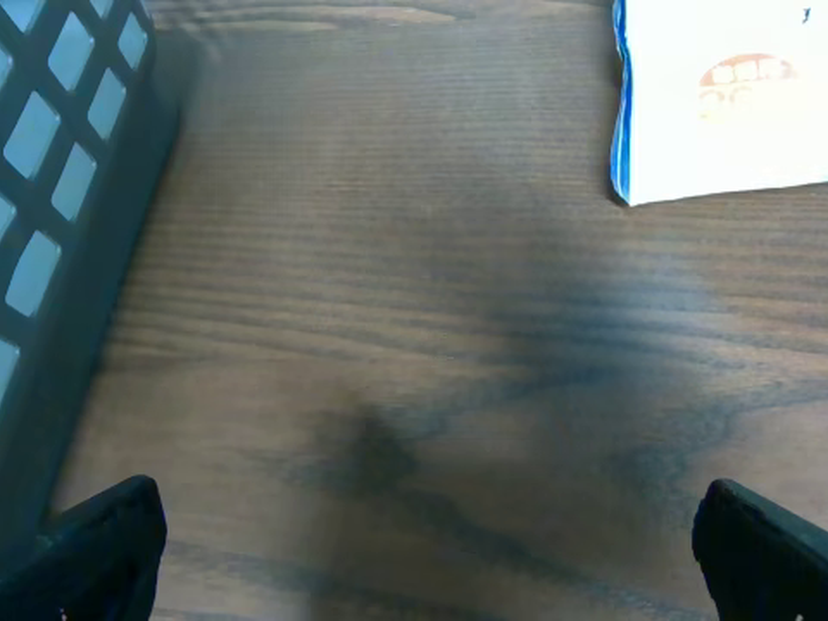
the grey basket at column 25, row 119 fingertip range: 161mm
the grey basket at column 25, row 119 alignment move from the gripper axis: left by 116mm, then up by 51mm
